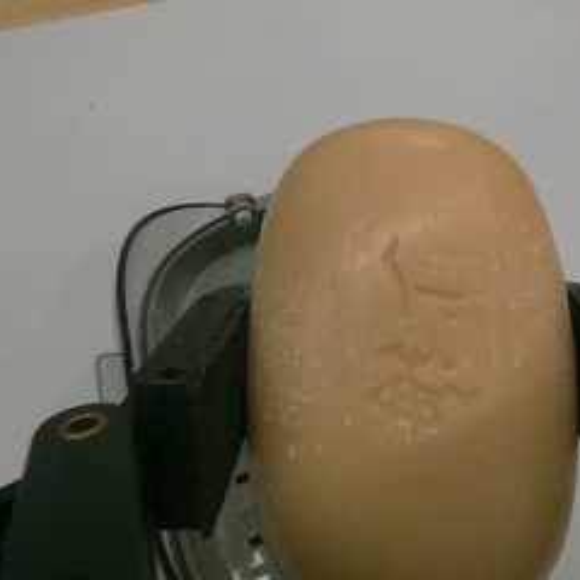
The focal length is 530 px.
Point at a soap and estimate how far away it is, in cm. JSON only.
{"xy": [412, 407], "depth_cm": 7.2}
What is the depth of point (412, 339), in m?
0.07
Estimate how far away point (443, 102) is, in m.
0.27
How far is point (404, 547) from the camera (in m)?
0.07
